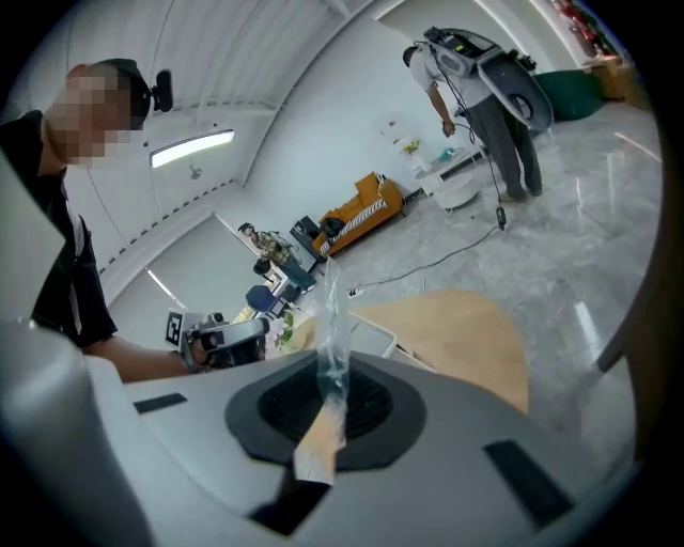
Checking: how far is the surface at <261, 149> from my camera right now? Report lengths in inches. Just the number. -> 101.9
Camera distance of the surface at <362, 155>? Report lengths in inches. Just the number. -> 86.1
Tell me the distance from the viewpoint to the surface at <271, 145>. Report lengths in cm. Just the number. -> 249.7
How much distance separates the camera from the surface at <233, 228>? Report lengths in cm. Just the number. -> 300.5
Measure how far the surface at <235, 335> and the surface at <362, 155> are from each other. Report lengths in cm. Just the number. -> 281.2
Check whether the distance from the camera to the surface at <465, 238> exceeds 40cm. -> yes
